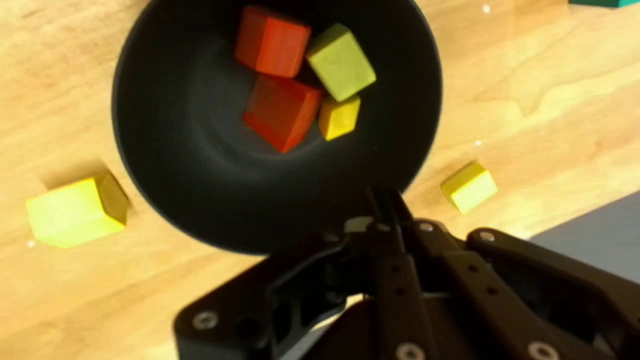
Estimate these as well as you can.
Operator: What's the depth to the small yellow block located at (339, 118) in m? Format: JSON
Robot: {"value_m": 0.243}
Operator: Check if the surface at (266, 233) is closer to camera than the surface at (200, 325). Format: JSON
Robot: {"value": false}
Operator: The dull yellow-green block located at (345, 64) — depth in m? Format: JSON
Robot: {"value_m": 0.213}
Operator: What's the as-the-crow-flies distance from the small yellow block located at (339, 118) to the red block located at (280, 44) in m? Format: JSON
Robot: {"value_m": 0.066}
Operator: depth of the red block located at (280, 44)
Answer in m. Format: JSON
Robot: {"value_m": 0.196}
